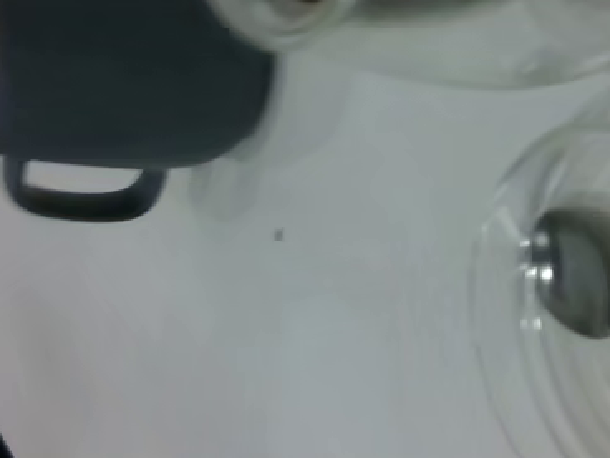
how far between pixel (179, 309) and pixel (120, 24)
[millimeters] 166
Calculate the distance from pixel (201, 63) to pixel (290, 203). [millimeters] 54
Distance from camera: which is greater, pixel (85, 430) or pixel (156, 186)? pixel (85, 430)
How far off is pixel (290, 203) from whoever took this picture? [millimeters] 332
